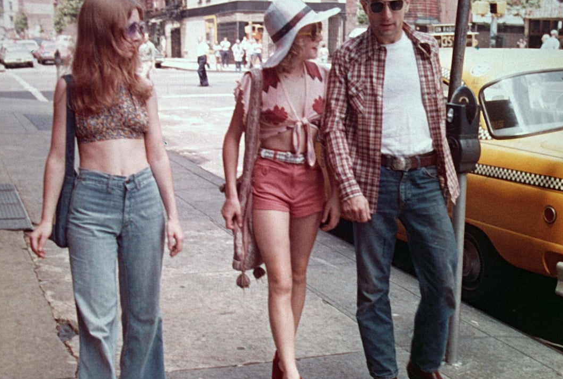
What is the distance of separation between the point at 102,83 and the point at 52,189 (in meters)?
0.46

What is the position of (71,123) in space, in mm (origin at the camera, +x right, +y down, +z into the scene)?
(-813, -255, 2761)

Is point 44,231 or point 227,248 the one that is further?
point 227,248

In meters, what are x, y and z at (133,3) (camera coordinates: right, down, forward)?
(-0.58, -0.73, 2.79)

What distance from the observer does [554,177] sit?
4.29 meters

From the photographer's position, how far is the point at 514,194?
4548mm

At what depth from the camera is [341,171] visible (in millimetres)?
3142

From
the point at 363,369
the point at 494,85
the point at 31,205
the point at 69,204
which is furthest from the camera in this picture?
the point at 31,205

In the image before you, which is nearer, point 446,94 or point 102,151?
point 102,151

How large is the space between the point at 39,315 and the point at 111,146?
1893 mm

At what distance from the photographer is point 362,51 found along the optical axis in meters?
3.20

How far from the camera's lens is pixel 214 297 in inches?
187

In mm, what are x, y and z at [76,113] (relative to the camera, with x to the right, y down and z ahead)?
(-787, -292, 2743)

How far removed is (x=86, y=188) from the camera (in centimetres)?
275

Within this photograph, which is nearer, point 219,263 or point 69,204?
point 69,204

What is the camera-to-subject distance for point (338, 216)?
3.33 m

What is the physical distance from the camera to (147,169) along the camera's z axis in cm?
288

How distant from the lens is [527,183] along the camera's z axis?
14.6 ft

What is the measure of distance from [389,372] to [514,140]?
214 centimetres

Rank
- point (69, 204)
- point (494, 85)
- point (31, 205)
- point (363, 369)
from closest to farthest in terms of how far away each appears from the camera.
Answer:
point (69, 204), point (363, 369), point (494, 85), point (31, 205)

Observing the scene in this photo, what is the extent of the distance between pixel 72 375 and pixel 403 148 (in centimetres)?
194

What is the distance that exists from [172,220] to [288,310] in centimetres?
69

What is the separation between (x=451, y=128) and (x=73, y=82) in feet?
5.77
